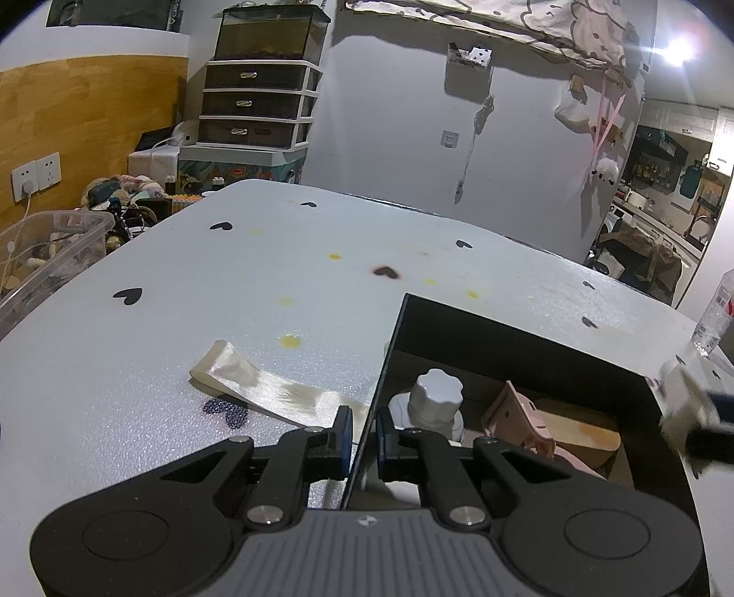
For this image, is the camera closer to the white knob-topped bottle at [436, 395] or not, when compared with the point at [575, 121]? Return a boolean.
true

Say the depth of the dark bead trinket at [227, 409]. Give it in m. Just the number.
0.195

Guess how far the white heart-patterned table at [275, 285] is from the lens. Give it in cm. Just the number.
31.7

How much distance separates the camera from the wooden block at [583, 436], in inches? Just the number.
7.8

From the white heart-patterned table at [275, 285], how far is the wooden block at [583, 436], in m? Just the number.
0.292

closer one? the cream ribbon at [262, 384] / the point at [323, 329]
cream ribbon at [262, 384]

